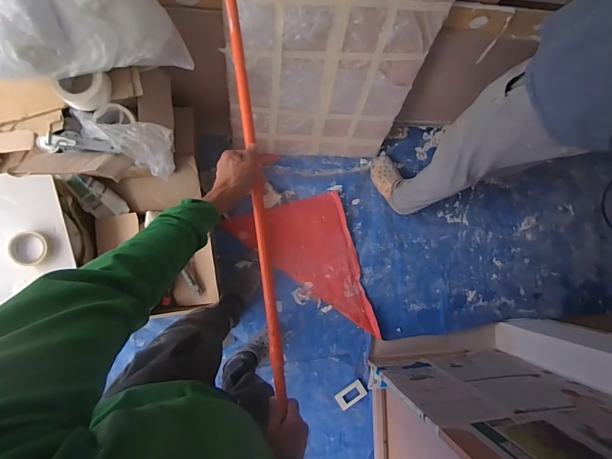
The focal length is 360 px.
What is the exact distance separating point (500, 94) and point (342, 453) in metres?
1.440

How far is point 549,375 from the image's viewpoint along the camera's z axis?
123.7 centimetres

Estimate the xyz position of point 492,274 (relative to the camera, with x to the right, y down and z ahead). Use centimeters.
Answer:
(86.1, 20.5, 161.4)

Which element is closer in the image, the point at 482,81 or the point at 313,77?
the point at 313,77

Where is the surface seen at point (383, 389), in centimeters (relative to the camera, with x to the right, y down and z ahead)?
(30.6, 62.5, 138.4)

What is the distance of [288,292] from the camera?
1.465 m

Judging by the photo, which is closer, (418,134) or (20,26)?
(20,26)

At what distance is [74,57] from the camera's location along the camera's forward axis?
75.0cm

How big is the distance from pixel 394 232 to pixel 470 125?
0.629m

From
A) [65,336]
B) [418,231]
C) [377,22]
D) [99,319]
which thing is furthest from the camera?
[418,231]

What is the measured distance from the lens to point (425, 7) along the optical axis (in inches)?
36.48

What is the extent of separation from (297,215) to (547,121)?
917mm

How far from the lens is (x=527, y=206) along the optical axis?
5.431ft

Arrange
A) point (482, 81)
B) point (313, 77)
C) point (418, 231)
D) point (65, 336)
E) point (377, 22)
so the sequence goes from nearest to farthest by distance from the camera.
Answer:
point (65, 336)
point (377, 22)
point (313, 77)
point (482, 81)
point (418, 231)

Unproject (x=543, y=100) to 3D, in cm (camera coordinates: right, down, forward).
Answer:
(52.0, -28.2, 76.4)

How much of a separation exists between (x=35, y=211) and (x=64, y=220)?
70mm

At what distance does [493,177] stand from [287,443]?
4.850 feet

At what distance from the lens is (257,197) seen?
664mm

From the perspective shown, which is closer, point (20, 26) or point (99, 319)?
point (99, 319)

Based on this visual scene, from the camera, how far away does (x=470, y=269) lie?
62.90 inches

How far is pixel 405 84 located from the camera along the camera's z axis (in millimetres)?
1173

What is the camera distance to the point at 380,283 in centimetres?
153.3

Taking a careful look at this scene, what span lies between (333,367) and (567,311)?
1.152 meters
